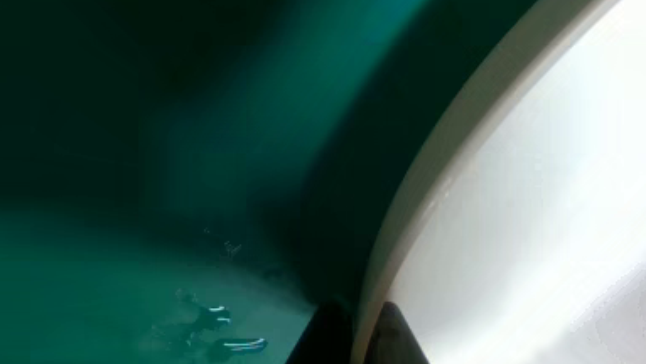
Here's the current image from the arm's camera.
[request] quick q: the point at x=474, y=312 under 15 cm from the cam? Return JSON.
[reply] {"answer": true}
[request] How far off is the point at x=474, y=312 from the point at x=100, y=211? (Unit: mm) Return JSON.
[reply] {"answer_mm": 70}
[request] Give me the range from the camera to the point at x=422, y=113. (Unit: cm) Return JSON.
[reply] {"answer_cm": 8.3}
